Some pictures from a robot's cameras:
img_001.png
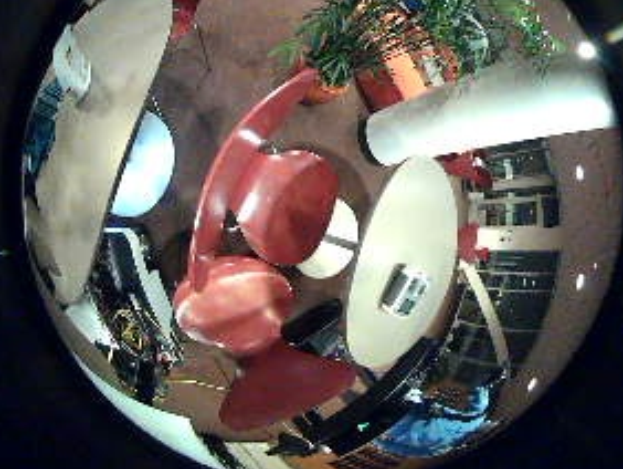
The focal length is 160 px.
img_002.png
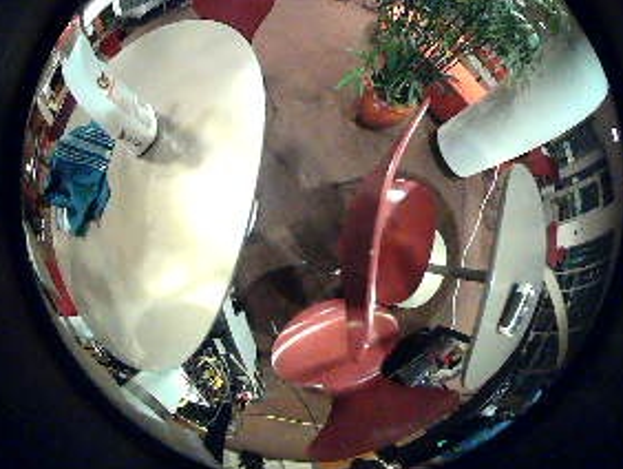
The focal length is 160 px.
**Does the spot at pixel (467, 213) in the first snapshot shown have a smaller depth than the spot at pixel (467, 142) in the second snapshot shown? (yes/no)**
no

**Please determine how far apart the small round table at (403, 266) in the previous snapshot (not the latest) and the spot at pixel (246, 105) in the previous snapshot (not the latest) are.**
roughly 1304 millimetres

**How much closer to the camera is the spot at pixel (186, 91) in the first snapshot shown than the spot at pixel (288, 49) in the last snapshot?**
329 millimetres

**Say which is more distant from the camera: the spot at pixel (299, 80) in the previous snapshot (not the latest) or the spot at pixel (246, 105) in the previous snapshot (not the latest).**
the spot at pixel (246, 105) in the previous snapshot (not the latest)

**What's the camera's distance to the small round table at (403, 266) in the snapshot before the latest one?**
roughly 537 millimetres

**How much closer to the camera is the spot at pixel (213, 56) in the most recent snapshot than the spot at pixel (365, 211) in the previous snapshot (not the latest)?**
1388 millimetres

